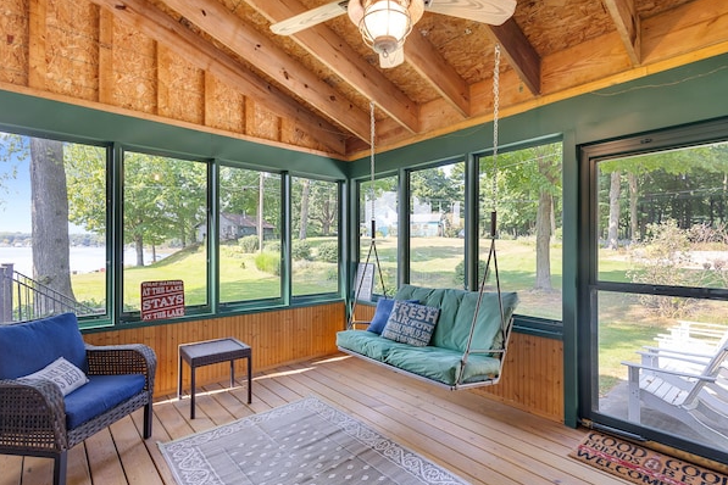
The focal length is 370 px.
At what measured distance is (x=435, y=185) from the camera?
4.25 m

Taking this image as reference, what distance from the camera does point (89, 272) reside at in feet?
11.3

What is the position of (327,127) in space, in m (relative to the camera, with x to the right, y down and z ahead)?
(-0.49, -1.54, 5.01)

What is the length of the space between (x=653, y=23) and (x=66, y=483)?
4823mm

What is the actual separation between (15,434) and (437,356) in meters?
2.67

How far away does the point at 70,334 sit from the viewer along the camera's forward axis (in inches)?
110

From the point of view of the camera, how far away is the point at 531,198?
11.2ft

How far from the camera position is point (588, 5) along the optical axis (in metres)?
2.67

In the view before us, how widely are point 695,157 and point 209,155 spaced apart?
4217mm

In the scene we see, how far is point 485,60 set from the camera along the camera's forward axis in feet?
11.0

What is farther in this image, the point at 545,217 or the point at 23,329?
the point at 545,217

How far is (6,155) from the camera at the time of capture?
3096mm

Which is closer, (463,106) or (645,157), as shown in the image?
(645,157)

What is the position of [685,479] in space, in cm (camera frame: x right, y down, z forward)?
(197, 145, 226)

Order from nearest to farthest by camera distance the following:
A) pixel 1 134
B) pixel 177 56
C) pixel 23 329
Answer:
pixel 23 329
pixel 1 134
pixel 177 56

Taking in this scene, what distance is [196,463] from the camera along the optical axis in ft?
8.05

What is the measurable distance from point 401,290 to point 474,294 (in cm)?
84

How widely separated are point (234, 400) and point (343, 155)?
334 cm

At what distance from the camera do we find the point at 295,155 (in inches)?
186

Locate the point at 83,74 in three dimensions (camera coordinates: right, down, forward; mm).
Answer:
(-2481, -1483, 3345)

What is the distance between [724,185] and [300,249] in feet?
13.2

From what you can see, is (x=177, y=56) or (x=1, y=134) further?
(x=177, y=56)

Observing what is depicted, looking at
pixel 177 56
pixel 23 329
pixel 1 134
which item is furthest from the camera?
pixel 177 56
